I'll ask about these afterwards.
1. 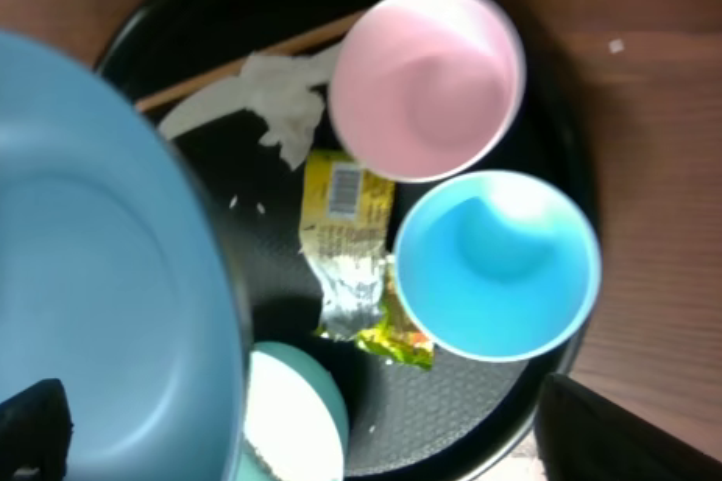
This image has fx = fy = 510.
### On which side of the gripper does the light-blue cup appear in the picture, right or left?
right

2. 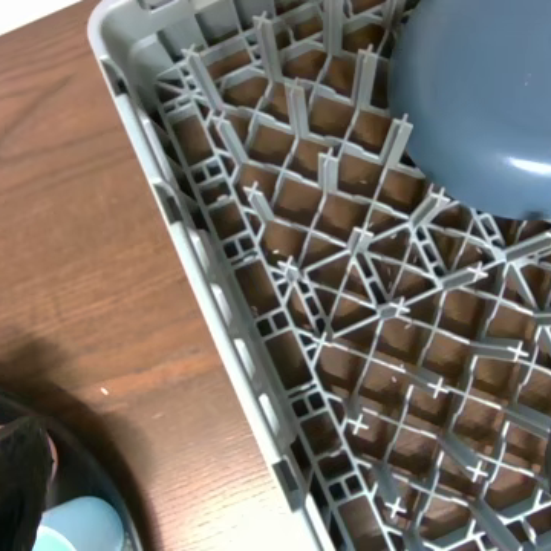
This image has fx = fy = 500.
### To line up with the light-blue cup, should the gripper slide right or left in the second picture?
left

